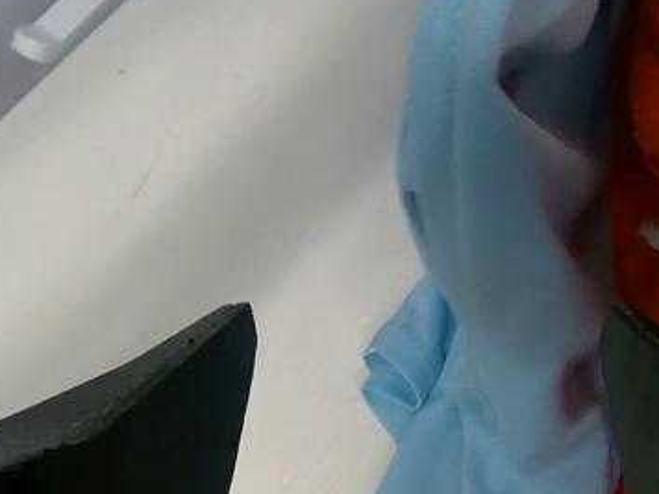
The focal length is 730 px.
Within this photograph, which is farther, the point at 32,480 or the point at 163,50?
the point at 163,50

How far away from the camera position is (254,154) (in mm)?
491

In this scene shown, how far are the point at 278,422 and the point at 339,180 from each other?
0.16 meters

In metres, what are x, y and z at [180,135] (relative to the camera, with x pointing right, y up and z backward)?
(-0.099, 0.077, -0.510)

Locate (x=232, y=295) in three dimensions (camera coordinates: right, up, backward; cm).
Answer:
(-5.7, -2.8, -44.5)

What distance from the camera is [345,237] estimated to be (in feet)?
1.47

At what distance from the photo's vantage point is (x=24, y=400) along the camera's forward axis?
17.69 inches

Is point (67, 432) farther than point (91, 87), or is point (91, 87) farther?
point (91, 87)

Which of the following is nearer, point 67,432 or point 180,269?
point 67,432

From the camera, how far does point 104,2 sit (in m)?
0.57

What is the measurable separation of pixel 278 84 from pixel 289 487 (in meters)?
0.28

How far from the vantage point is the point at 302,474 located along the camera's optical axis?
0.39 m

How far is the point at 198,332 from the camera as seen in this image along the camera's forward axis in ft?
0.42

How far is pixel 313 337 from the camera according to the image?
0.42 metres

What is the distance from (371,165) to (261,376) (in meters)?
0.15

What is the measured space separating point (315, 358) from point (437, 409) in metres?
0.08

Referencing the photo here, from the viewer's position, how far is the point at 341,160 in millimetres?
477

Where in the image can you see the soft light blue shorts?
(500, 321)
